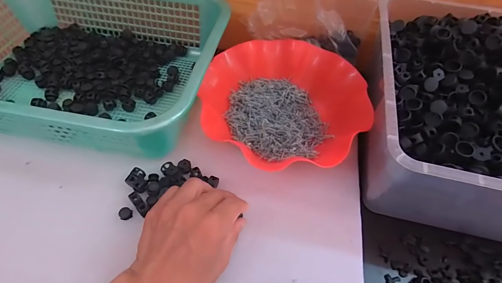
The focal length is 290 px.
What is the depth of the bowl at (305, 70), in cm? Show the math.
Edge pixels: (201, 109), (373, 109)
True size ≈ 24.2 cm
Size in pixels = 373 - 201 = 172 px
Depth = focal length * true size / size in pixels = 290 * 24.2 / 172 = 40.8 cm
